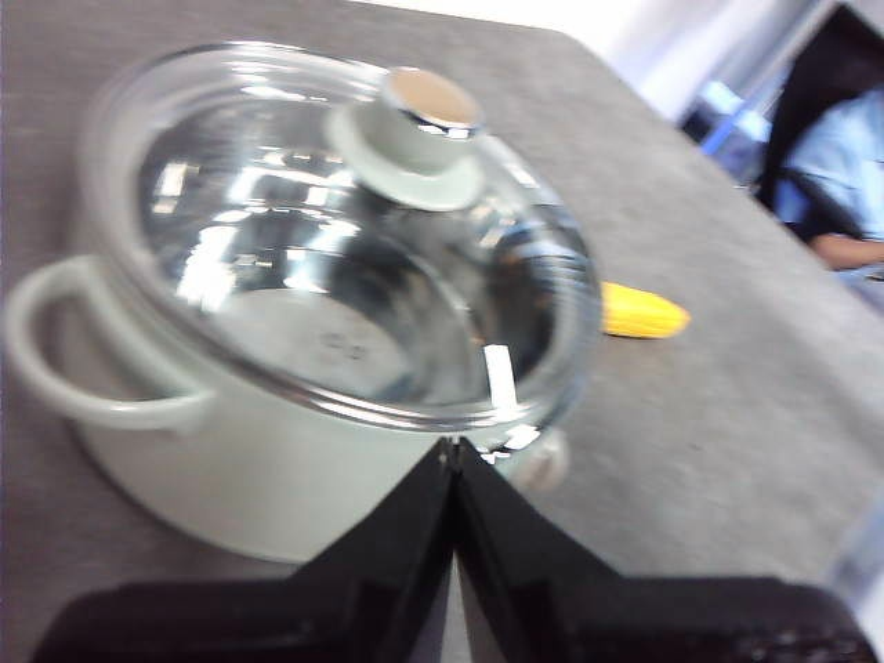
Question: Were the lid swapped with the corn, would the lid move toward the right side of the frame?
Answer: Yes.

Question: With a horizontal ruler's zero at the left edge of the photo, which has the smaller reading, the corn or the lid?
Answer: The lid.

